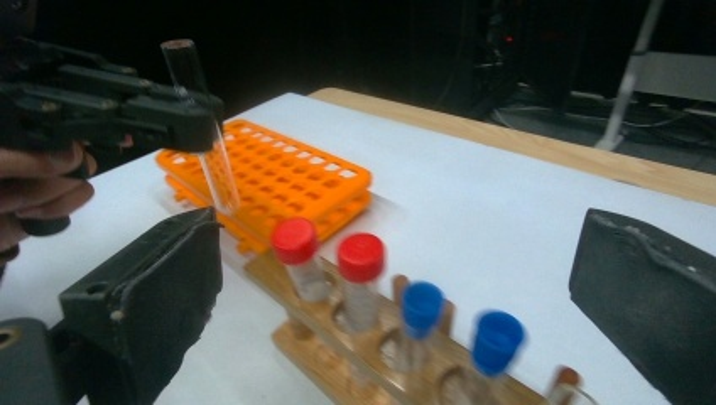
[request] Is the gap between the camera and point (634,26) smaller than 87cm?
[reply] no
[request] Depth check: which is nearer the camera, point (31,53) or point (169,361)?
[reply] point (169,361)
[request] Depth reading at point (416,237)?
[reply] ~34cm
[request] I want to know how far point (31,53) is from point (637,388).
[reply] ~39cm
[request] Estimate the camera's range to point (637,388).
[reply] ~22cm
